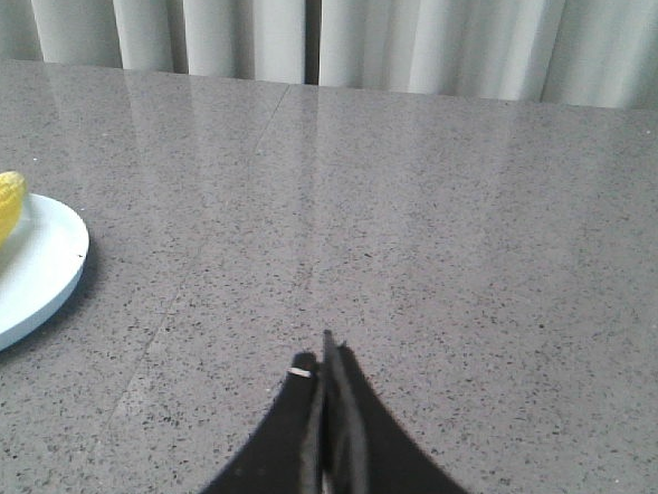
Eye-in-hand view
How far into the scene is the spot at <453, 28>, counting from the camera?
It's roughly 0.655 m from the lens.
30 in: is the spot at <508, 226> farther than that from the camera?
no
